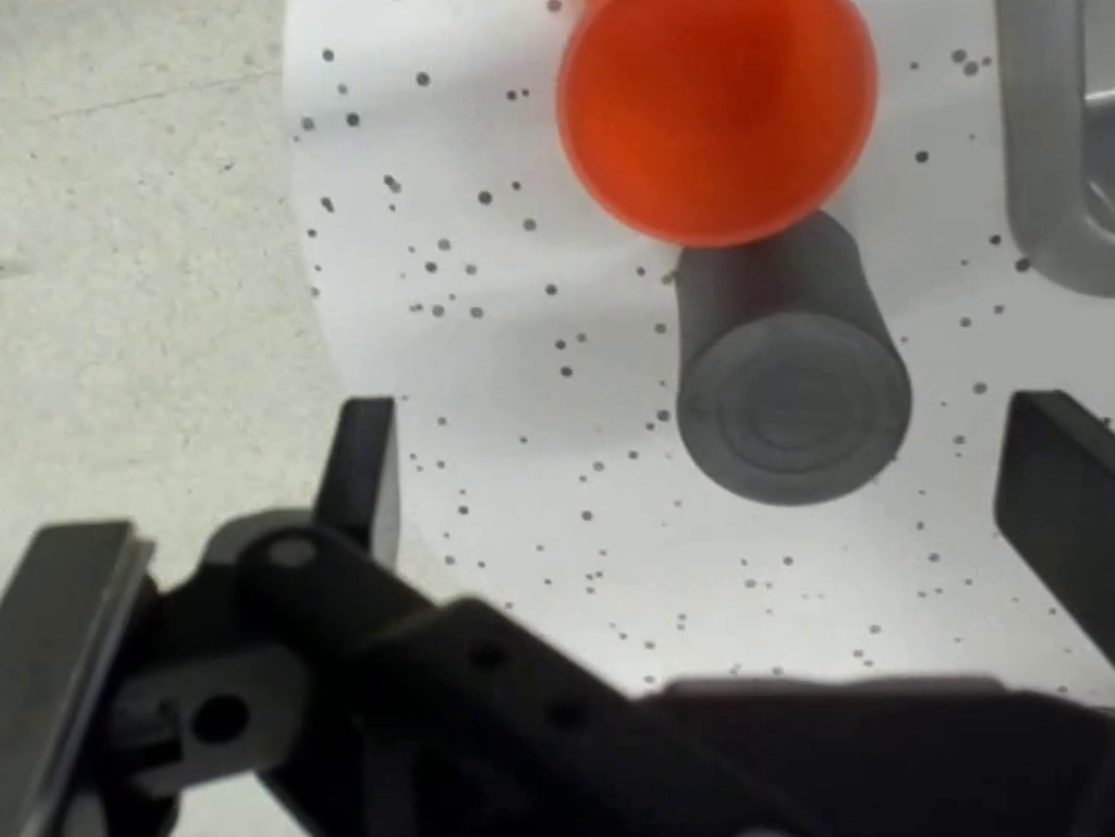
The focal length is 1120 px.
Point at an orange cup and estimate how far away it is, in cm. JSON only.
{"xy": [715, 96], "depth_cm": 24.2}
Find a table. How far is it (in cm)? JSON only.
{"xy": [510, 359], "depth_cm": 28.2}
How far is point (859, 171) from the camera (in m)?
0.25
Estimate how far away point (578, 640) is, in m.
0.32
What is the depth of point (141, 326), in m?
0.97
